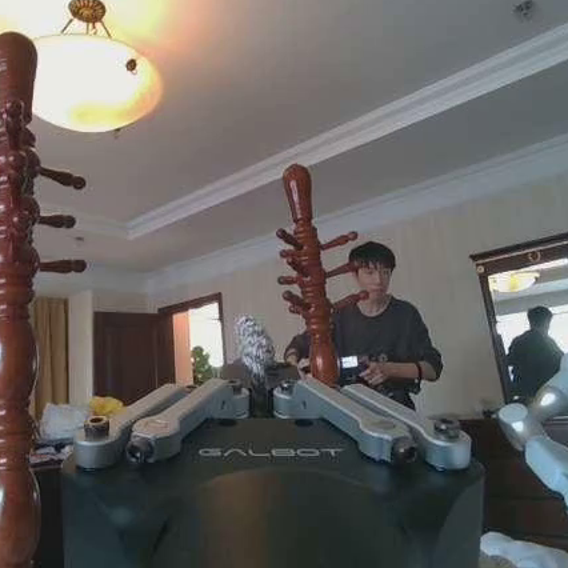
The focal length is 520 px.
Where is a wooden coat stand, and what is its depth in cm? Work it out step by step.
Pixel: (315, 306)
Endpoints: (301, 166), (338, 376)
Span in pixels = sqrt((338 - 301)^2 + (376 - 166)^2) = 213 px
Actual span: about 63.5 cm
Distance from the camera = focal length * actual span / span in pixels = 520 * 63.5 / 213 = 155.0 cm
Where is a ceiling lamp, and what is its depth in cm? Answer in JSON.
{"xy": [95, 83], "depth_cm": 186.9}
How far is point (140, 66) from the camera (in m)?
1.838
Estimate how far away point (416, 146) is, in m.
3.217
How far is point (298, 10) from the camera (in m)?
2.180
